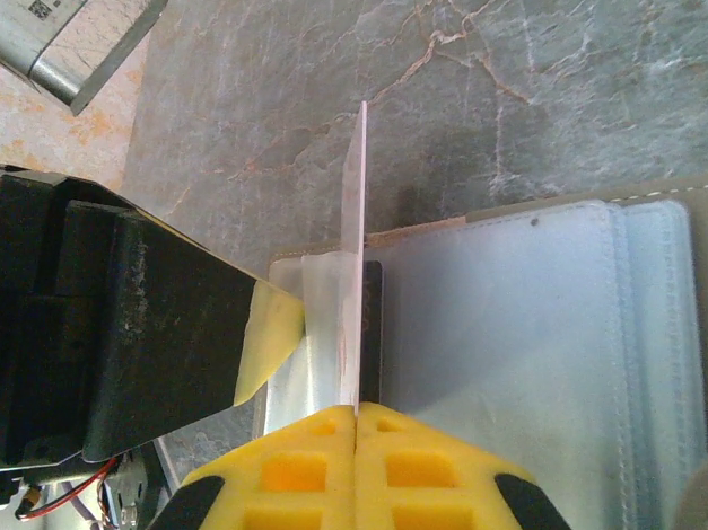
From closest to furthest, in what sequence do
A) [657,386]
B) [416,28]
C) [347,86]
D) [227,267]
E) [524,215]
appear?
[657,386]
[524,215]
[227,267]
[416,28]
[347,86]

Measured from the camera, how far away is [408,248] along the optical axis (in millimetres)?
120

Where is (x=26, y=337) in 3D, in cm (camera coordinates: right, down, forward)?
(-7.0, 1.6, 9.4)

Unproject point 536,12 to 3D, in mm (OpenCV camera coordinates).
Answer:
(45, -62, 106)

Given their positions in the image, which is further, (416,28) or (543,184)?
(416,28)

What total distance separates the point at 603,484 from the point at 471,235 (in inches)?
2.13

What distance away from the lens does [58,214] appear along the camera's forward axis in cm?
9.5

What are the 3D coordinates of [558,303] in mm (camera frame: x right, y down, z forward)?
(39, 7, 83)

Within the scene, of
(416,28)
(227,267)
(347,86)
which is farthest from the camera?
(347,86)

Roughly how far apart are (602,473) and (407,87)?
0.116m

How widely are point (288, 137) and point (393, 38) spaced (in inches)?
2.69

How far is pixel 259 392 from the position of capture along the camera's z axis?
0.193 metres

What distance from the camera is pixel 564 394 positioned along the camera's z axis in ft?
0.267

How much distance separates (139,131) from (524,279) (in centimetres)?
46.3

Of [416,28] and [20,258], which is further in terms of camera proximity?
[416,28]

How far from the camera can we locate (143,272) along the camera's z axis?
0.330ft

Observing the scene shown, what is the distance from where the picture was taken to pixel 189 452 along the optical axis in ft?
0.823

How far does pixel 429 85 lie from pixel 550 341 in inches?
3.36

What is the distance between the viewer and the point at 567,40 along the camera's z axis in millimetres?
99

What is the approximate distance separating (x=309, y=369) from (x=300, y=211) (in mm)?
68

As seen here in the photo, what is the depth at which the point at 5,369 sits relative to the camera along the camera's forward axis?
0.305ft

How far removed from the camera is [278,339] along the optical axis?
0.439ft

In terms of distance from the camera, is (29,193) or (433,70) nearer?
(29,193)
